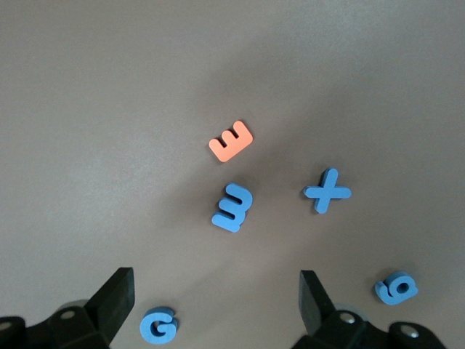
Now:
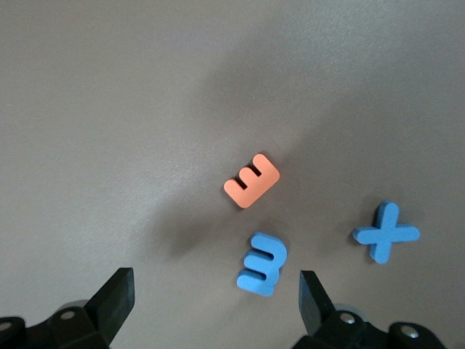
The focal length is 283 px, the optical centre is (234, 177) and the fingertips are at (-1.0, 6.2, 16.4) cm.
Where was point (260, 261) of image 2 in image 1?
[231, 205]
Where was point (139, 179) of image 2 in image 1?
[141, 131]
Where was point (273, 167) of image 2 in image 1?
[248, 132]
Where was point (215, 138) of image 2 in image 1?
[205, 105]
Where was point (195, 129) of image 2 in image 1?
[190, 96]
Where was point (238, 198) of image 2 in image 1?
[219, 154]
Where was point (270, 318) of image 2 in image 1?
[235, 250]
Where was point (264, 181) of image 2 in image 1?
[240, 142]
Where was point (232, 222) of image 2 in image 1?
[212, 172]
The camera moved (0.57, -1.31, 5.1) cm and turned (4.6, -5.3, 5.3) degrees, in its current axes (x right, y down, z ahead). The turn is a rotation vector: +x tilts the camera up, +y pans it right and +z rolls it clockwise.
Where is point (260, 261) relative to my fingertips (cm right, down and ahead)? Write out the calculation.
In image 1: (231, 205)
Lens distortion: small
With the camera's turn undone = (231, 205) rotated by (-4.6, 5.3, -5.3) degrees = (261, 227)
Shift in y = 227 - 261 = -34 px
Pixels from centre = 227 - 177 = 50 px
Depth = (focal length * move down - pixels from centre * move ahead) / shift = (283 * (-1.31) - 50 * 5.1) / (-34) = (-370.73 - 255) / (-34) = -625.73 / (-34) = 18.4 cm
Right of the camera = (x - centre x) * depth / focal length = (260 - 234) * 18.4 / 283 = 1.7 cm
Down from the camera = (y - centre y) * depth / focal length = (261 - 177) * 18.4 / 283 = 5.5 cm
From the fingertips = (right, down, depth) - fingertips = (1.7, 5.5, 18.4) - (-1.0, 6.2, 16.4) = (2.7, -0.7, 2.0) cm
Would the fingertips close on that exact spot? no
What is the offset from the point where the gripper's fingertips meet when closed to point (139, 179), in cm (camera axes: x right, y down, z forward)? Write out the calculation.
In image 1: (141, 131)
Lens distortion: small
With the camera's turn undone = (141, 131) rotated by (-4.6, 5.3, -5.3) degrees = (167, 162)
Shift in x = 167 - 139 = 28 px
Pixels from centre = 167 - 234 = -67 px
Depth = (focal length * move right - pixels from centre * move ahead) / shift = (283 * 0.57 - (-67) * 5.1) / 28 = (161.31 - (-341.7)) / 28 = 503.01 / 28 = 18.0 cm
Right of the camera = (x - centre x) * depth / focal length = (139 - 234) * 18.0 / 283 = -6.0 cm
Down from the camera = (y - centre y) * depth / focal length = (179 - 177) * 18.0 / 283 = 0.1 cm
From the fingertips = (right, down, depth) - fingertips = (-6.0, 0.1, 18.0) - (-1.0, 6.2, 16.4) = (-5.0, -6.1, 1.6) cm
Would the fingertips close on that exact spot? no
